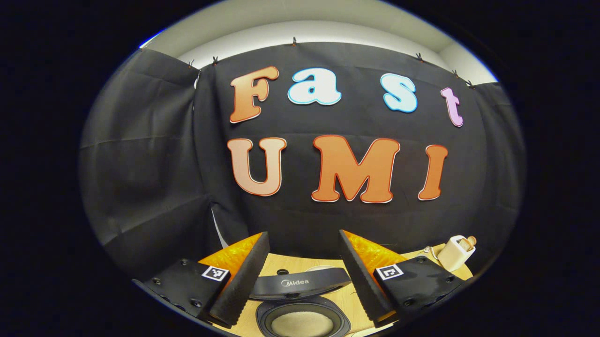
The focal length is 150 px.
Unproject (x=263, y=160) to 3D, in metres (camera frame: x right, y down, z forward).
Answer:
(-0.171, -0.056, 0.675)

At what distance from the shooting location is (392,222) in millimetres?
591

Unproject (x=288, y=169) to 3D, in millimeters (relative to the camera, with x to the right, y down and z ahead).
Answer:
(-53, -6, 653)

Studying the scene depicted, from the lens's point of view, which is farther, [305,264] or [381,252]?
[305,264]

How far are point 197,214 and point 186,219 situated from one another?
87 mm

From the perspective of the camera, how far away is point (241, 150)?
695 mm

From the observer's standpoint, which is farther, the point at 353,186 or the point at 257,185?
the point at 257,185

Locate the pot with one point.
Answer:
(302,322)

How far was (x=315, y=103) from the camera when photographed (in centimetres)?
58.7

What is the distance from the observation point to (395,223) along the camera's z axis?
0.59m

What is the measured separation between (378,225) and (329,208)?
0.27m

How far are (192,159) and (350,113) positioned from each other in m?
0.86

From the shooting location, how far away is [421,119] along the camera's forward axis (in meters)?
0.49

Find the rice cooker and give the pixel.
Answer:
(300, 283)

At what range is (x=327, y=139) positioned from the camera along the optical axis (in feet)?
1.94

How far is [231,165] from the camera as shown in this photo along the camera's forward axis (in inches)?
30.02

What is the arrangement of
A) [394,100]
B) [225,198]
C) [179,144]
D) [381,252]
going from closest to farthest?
[381,252]
[394,100]
[179,144]
[225,198]

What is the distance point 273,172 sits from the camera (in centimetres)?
67.1

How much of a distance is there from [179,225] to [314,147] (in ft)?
2.63

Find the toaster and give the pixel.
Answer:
(454, 252)
